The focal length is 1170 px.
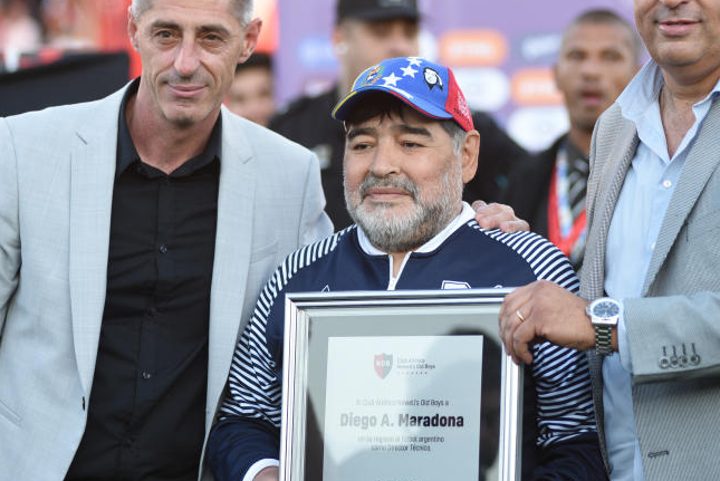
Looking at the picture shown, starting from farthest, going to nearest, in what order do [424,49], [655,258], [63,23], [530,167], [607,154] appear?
1. [63,23]
2. [424,49]
3. [530,167]
4. [607,154]
5. [655,258]

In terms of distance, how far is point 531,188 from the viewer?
5.32 m

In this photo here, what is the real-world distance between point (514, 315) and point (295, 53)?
15.1ft

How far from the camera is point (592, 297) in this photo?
2981 millimetres

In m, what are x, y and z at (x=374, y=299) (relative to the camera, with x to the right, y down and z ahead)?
(0.04, 0.15, 2.91)

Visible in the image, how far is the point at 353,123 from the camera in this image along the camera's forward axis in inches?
128

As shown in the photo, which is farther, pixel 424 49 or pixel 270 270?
pixel 424 49

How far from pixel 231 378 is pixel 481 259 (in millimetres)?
790

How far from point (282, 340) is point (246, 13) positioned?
107cm

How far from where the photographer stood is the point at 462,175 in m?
3.30

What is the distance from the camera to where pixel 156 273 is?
342cm

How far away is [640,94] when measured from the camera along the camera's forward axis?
3105 mm

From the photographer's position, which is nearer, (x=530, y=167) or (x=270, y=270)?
(x=270, y=270)

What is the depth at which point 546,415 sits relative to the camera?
2992mm

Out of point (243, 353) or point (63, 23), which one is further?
point (63, 23)

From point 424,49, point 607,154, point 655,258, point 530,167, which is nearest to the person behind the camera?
point 655,258

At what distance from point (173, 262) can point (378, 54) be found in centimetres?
257

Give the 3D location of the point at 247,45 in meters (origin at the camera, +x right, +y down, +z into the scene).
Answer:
(-0.35, -0.61, 3.67)

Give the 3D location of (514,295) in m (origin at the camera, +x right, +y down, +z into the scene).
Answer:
(0.35, 0.13, 2.69)

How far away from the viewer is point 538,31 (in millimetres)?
7017

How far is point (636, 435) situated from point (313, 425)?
789 millimetres

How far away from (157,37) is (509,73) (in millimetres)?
3838

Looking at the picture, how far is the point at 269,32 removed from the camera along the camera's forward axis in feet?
30.6
